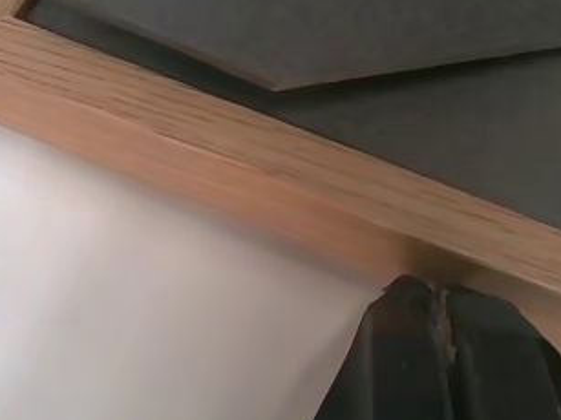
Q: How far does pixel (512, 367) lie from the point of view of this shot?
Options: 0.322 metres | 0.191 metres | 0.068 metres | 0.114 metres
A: 0.068 metres
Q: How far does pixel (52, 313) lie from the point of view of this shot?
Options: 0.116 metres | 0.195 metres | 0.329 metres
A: 0.116 metres
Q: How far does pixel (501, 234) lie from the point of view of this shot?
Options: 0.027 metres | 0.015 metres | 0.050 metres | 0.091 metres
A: 0.091 metres
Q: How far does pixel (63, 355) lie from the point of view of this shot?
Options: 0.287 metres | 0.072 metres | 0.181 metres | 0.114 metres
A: 0.114 metres
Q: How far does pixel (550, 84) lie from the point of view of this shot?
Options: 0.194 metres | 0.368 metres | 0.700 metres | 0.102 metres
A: 0.102 metres
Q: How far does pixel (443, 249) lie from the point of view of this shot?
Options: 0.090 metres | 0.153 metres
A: 0.090 metres
